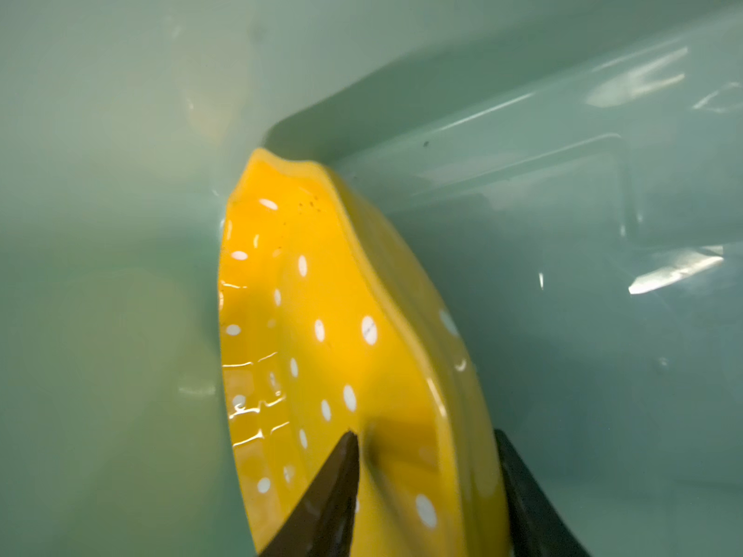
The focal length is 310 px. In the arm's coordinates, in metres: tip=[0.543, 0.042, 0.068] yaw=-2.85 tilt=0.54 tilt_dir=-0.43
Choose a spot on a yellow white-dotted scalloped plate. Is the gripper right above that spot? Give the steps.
Yellow white-dotted scalloped plate: at (343, 349)
Where the gripper would land: (457, 381)
Error right in the image ≈ -0.026 m
Error up in the image ≈ 0.025 m
Image right, in the arm's axes = (cos(yaw), sin(yaw)) = (cos(-2.85), sin(-2.85)) = (-0.958, -0.287)
Image up, in the arm's axes = (-sin(yaw), cos(yaw)) = (0.287, -0.958)
Move = error right · image right + error up · image up = -0.026 · (-0.958, -0.287) + 0.025 · (0.287, -0.958) = (0.032, -0.016) m
Target = tip + move = (0.543, 0.042) + (0.032, -0.016) = (0.575, 0.026) m
Length of the move = √(0.032² + (-0.016)²) = 0.036 m
Lined up (within 0.02 m)? 0.036 ≥ 0.02, so no
